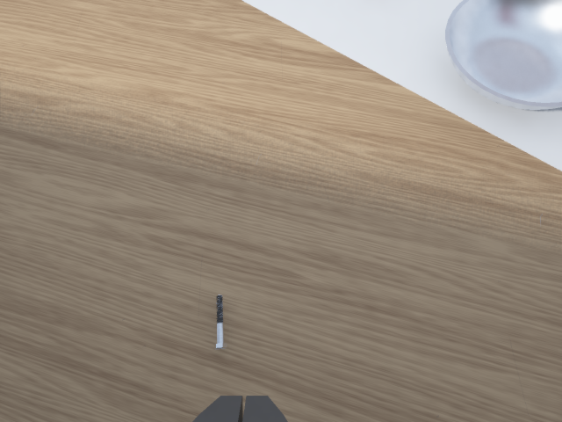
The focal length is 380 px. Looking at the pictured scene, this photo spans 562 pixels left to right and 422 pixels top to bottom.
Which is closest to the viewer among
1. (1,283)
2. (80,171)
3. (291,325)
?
(291,325)

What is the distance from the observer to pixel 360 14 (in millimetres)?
306

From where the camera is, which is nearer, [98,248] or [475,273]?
[475,273]

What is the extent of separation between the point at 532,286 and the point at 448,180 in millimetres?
77

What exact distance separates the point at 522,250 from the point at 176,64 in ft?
0.897

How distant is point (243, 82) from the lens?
0.943 feet

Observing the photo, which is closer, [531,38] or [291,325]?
[291,325]

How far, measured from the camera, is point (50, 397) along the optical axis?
210 millimetres

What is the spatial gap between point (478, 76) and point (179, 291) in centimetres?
25.0

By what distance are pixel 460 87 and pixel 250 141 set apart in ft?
0.507

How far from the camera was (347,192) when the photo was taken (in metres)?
0.246

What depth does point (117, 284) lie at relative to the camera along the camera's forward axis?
0.233m

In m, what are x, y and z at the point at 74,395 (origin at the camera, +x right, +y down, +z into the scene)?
(-0.114, 0.102, 0.210)

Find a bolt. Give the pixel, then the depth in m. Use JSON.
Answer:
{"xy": [219, 323], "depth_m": 0.214}

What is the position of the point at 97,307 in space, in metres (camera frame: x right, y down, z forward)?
(-0.110, 0.058, 0.228)

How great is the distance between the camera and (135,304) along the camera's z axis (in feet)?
0.745

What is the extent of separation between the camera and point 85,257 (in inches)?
9.49

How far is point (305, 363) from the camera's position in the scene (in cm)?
20.8
